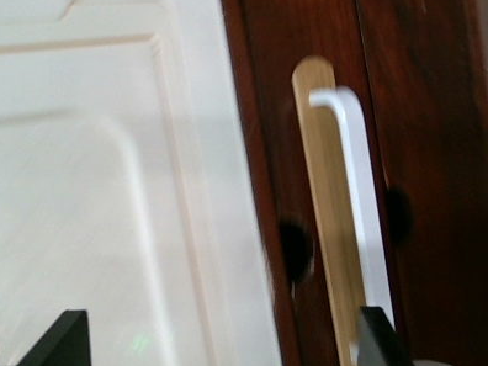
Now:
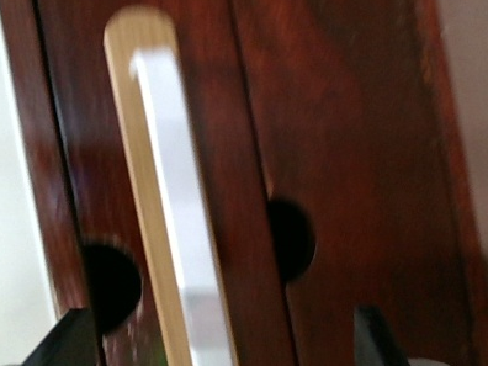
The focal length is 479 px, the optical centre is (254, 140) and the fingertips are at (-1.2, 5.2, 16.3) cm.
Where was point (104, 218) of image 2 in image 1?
[292, 205]
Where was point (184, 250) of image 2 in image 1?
[365, 222]
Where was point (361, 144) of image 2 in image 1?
[439, 151]
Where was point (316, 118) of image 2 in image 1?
[413, 134]
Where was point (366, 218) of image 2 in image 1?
[441, 202]
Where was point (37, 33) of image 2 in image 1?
[252, 75]
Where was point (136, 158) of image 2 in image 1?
[313, 161]
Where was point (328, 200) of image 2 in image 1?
[420, 190]
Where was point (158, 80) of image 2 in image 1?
[349, 110]
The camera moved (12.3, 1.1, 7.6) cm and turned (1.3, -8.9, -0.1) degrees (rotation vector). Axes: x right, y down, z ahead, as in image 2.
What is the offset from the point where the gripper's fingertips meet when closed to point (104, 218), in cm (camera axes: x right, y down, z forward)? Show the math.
Match in image 1: (292, 205)
Lens distortion: small
Corrected for the turn = (292, 205) rotated by (-1.3, 8.9, 0.1) degrees = (369, 218)
Shift in x = 369 - 104 = 265 px
Pixels from centre = 369 - 254 = 115 px
Depth = (focal length · move right - pixels from centre · move ahead) / shift = (479 · 12.3 - 115 · 7.6) / 265 = (5891.7 - 874) / 265 = 5017.7 / 265 = 18.9 cm
Right of the camera = (x - centre x) · depth / focal length = (104 - 254) · 18.9 / 479 = -5.9 cm
Down from the camera = (y - centre y) · depth / focal length = (218 - 140) · 18.9 / 479 = 3.1 cm
Offset = (right, down, depth) - fingertips = (-5.9, 3.1, 18.9) - (-1.2, 5.2, 16.3) = (-4.7, -2.1, 2.6) cm
Between the fingers? no
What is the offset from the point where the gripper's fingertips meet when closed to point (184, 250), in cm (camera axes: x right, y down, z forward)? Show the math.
Match in image 1: (365, 222)
Lens distortion: small
Corrected for the turn = (365, 222) rotated by (-1.3, 8.9, 0.1) degrees = (448, 238)
Shift in x = 448 - 184 = 264 px
Pixels from centre = 448 - 254 = 194 px
Depth = (focal length · move right - pixels from centre · move ahead) / shift = (479 · 12.3 - 194 · 7.6) / 264 = (5891.7 - 1474.4) / 264 = 4417.3 / 264 = 16.7 cm
Right of the camera = (x - centre x) · depth / focal length = (184 - 254) · 16.7 / 479 = -2.4 cm
Down from the camera = (y - centre y) · depth / focal length = (250 - 140) · 16.7 / 479 = 3.8 cm
Offset = (right, down, depth) - fingertips = (-2.4, 3.8, 16.7) - (-1.2, 5.2, 16.3) = (-1.2, -1.4, 0.4) cm
Between the fingers? maybe
